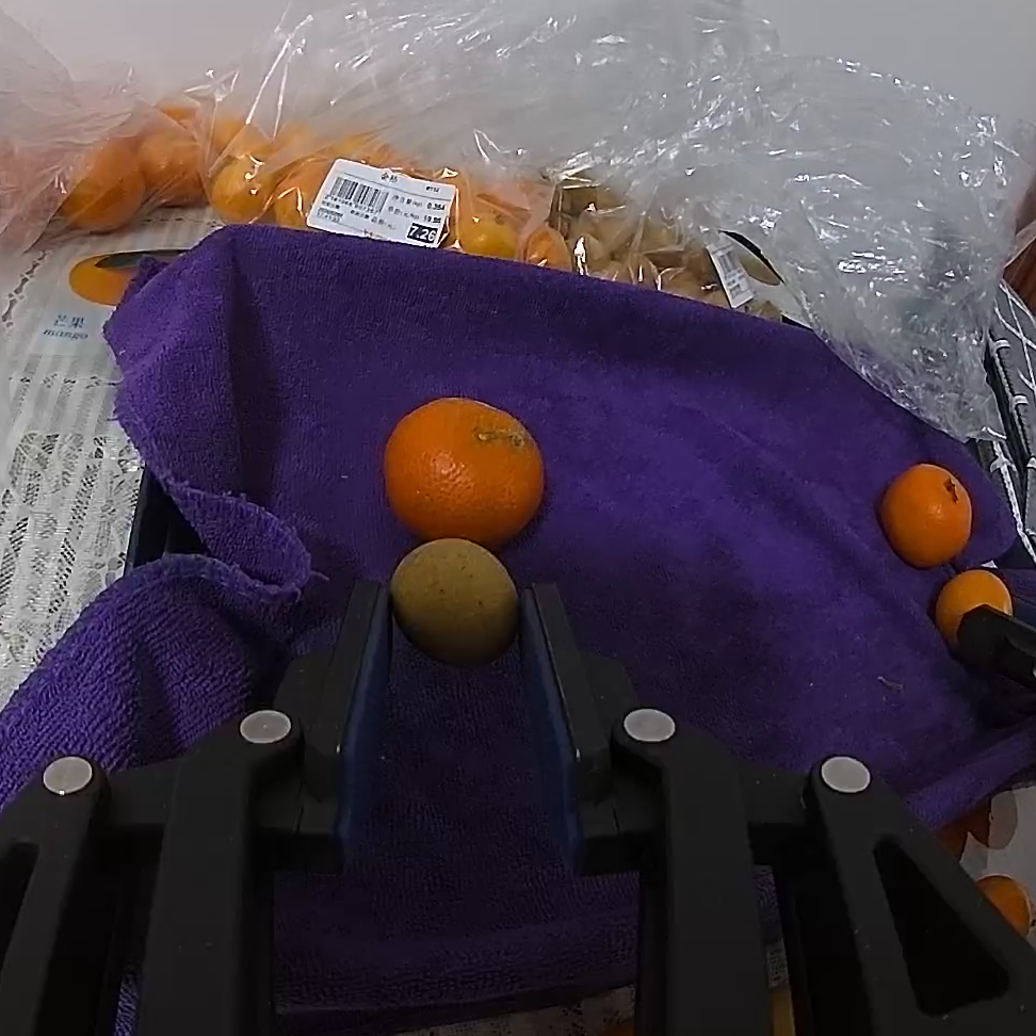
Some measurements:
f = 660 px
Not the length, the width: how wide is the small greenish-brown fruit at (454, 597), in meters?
0.025 m.
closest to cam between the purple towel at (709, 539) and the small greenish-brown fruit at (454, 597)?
The small greenish-brown fruit.
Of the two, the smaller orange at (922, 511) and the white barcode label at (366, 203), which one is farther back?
The white barcode label.
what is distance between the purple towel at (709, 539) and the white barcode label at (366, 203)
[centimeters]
19.2 cm.
